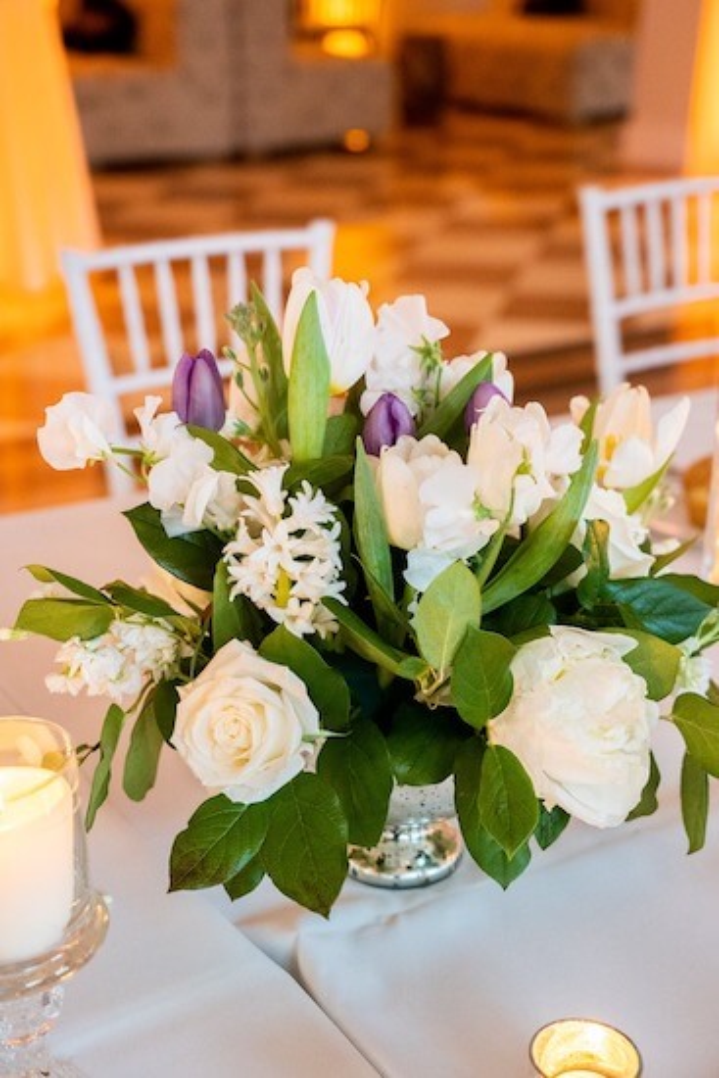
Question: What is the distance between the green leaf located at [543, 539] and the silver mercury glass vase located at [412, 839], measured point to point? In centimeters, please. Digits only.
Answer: 23.7

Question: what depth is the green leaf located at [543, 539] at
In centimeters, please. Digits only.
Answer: 127.8

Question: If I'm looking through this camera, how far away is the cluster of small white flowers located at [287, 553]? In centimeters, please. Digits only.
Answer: 123.9

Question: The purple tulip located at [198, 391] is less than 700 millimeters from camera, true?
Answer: no

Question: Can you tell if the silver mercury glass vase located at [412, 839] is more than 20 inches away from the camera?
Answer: yes

